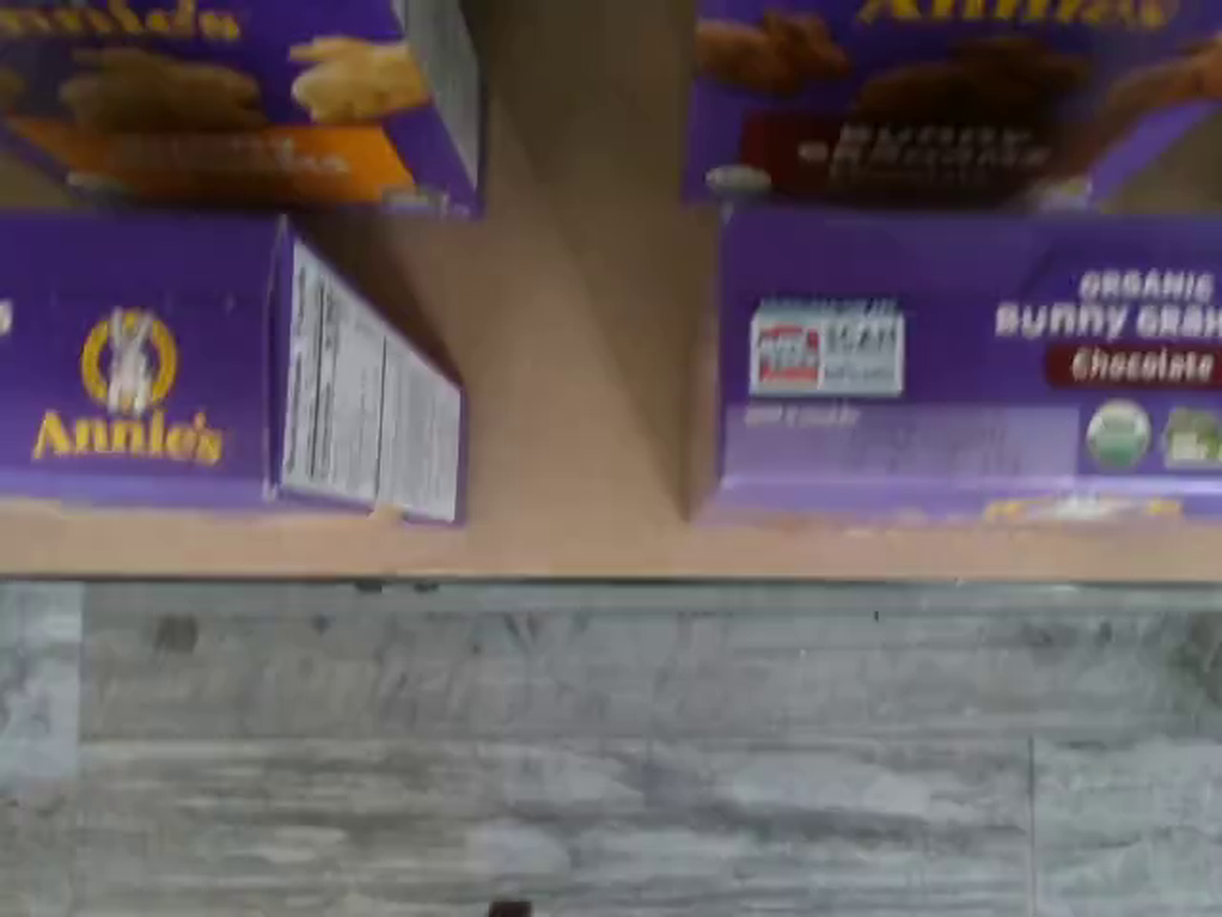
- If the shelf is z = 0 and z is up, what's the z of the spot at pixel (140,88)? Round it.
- approx. 4 inches
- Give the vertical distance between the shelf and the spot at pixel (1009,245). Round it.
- approx. 8 inches
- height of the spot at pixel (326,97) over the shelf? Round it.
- approx. 4 inches
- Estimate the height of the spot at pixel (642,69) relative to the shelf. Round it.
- approx. 0 inches
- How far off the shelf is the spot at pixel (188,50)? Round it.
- approx. 5 inches
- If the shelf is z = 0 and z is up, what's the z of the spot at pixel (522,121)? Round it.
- approx. 0 inches
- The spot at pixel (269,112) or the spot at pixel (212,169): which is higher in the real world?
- the spot at pixel (269,112)
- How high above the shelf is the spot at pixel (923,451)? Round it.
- approx. 8 inches
